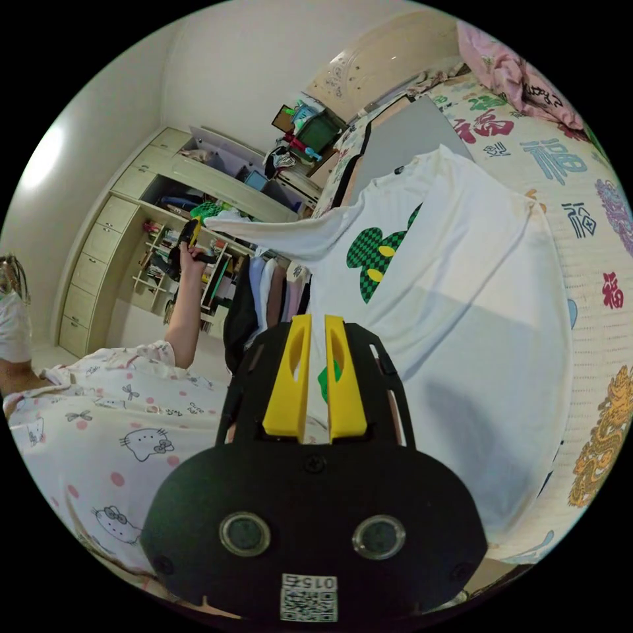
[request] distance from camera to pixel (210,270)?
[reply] 241.9cm, roughly.
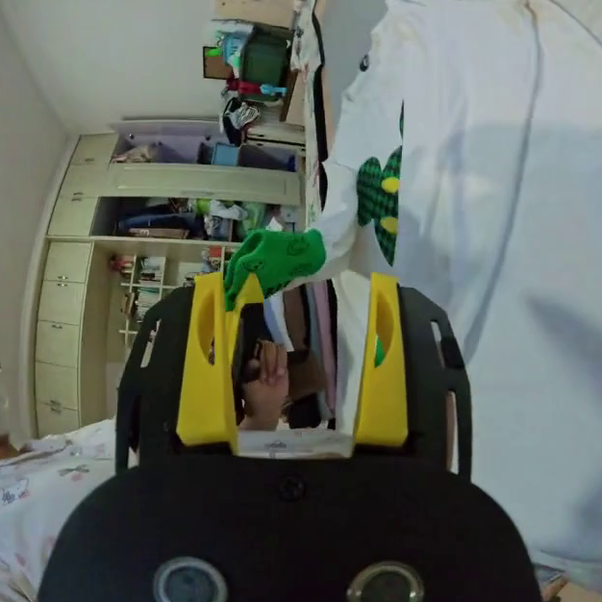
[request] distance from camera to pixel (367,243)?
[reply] 50.0cm, roughly.
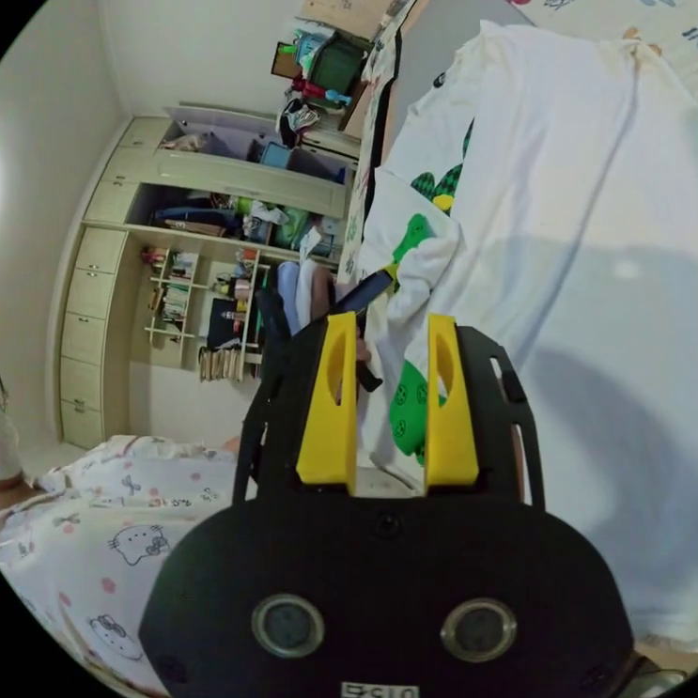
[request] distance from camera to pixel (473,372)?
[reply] 8.4cm, roughly.
